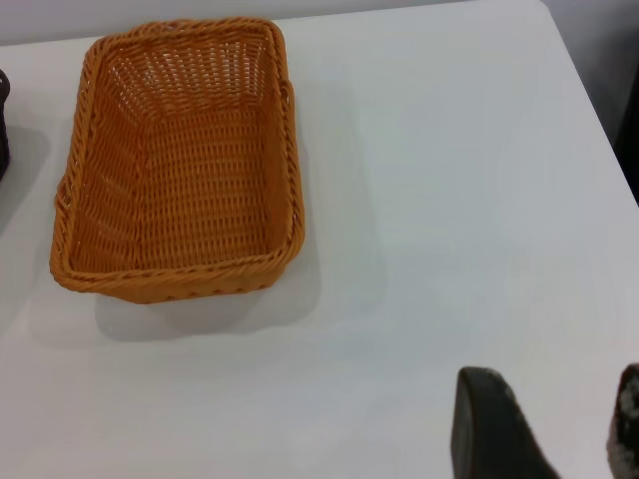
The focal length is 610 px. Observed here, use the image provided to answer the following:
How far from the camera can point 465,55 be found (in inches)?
26.74

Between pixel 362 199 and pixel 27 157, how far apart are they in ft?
1.15

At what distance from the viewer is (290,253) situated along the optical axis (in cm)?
44.6

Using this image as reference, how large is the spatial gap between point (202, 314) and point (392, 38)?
1.296ft

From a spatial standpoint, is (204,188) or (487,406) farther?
(204,188)

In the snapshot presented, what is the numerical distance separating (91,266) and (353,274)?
0.22 m

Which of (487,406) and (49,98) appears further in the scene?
(49,98)

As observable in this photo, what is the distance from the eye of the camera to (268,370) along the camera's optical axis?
490mm

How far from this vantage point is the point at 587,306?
0.50m

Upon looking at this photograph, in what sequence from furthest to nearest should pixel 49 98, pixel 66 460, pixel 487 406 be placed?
pixel 49 98 > pixel 66 460 > pixel 487 406

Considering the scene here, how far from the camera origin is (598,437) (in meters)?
0.44

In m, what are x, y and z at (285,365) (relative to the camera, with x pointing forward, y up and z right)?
(0.491, -0.098, -0.023)

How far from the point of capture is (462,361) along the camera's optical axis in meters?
0.48

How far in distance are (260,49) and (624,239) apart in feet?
1.27

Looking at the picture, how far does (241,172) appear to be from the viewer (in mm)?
600

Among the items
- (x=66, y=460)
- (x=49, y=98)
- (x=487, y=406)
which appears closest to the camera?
(x=487, y=406)

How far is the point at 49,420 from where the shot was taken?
0.48 metres

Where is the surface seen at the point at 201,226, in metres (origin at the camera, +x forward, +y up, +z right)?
(0.565, 0.018, -0.105)

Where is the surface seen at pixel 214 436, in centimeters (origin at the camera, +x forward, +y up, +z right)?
(46.3, -14.6, -7.6)

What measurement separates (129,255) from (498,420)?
48.5cm

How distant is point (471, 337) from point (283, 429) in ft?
0.55

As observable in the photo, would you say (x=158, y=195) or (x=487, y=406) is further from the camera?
(x=158, y=195)

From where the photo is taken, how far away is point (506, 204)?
566mm
